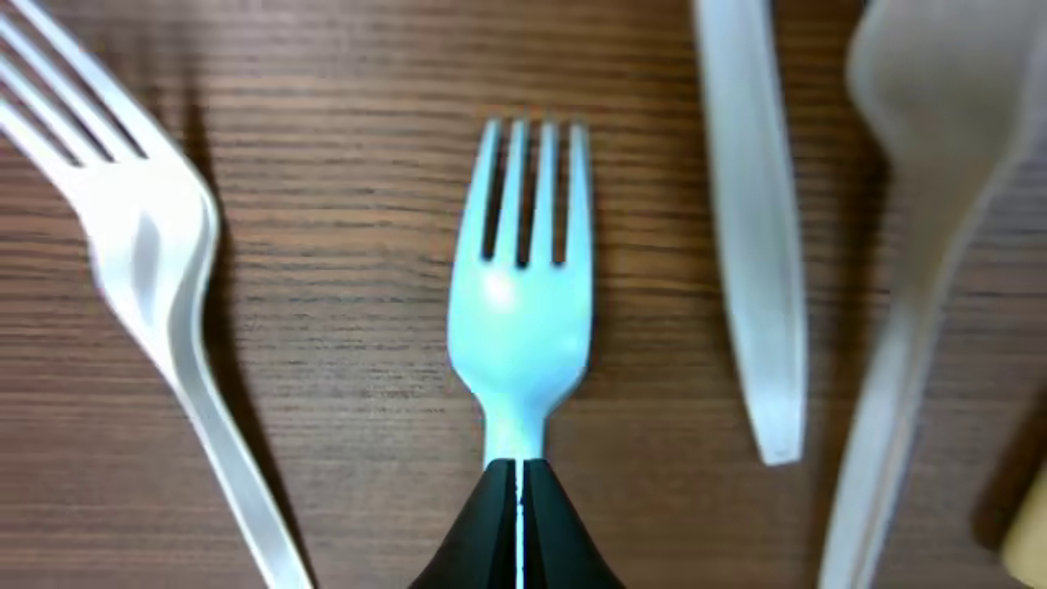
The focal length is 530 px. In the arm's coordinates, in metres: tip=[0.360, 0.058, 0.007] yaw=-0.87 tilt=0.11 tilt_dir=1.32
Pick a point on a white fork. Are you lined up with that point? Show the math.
White fork: at (521, 308)
Where the gripper would land: (521, 457)
Error right in the picture: about -0.001 m
Error up in the picture: about 0.030 m
Picture right, in the arm's axes = (cos(yaw), sin(yaw)) = (cos(-0.87), sin(-0.87)) = (0.645, -0.764)
Picture up, in the arm's axes = (-sin(yaw), cos(yaw)) = (0.764, 0.645)
Move = error right * picture right + error up * picture up = -0.001 * (0.645, -0.764) + 0.030 * (0.764, 0.645) = (0.022, 0.020) m
Goal = tip + move = (0.360, 0.058) + (0.022, 0.020) = (0.382, 0.078) m
Length of the move = sqrt(0.022^2 + 0.020^2) = 0.030 m
Lined up (within 0.02 m)? 0.030 >= 0.02, so no
